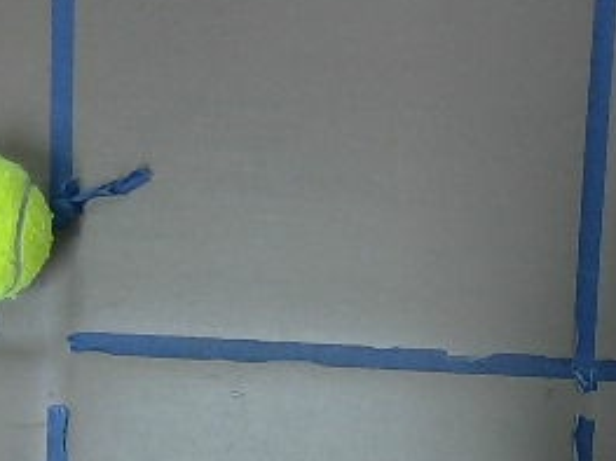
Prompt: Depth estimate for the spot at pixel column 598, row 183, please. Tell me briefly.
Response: Roughly 18.8 inches from the viewpoint.

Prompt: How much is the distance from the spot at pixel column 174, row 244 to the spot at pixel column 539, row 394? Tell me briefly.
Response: It comes to 7.1 inches.

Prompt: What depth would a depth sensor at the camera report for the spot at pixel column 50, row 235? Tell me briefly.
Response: 19.2 inches, roughly.

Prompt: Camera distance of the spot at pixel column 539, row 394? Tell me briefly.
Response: That's 18.9 inches.

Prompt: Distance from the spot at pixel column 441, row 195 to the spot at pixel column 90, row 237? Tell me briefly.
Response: I'd say 6.3 inches.

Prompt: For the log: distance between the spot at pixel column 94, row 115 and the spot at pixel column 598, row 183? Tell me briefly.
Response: Straight line: 9.0 inches.

